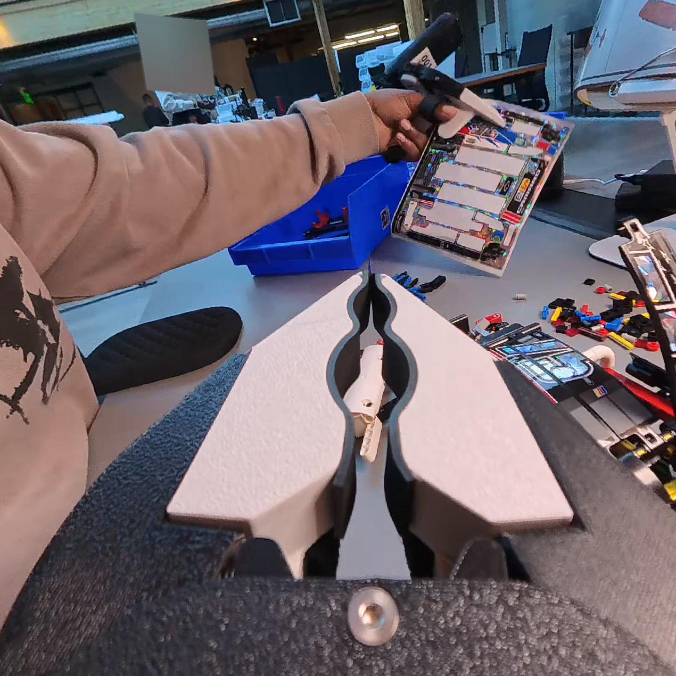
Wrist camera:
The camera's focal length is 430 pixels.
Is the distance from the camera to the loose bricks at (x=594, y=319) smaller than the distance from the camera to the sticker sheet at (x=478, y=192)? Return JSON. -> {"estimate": true}
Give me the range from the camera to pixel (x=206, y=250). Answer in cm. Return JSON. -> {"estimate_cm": 50.2}
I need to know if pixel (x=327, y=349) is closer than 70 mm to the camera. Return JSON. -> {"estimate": false}
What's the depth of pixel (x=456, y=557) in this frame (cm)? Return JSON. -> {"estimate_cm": 7.2}
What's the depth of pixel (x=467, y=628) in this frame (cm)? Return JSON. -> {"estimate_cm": 4.9}
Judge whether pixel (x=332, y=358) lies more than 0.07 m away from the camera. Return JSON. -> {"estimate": true}
